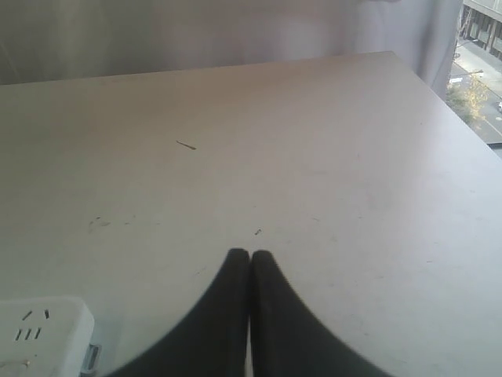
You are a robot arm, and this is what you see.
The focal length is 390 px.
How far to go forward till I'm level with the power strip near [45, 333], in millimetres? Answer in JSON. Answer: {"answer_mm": 99}
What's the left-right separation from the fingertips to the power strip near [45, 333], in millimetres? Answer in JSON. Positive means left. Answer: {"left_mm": 130}
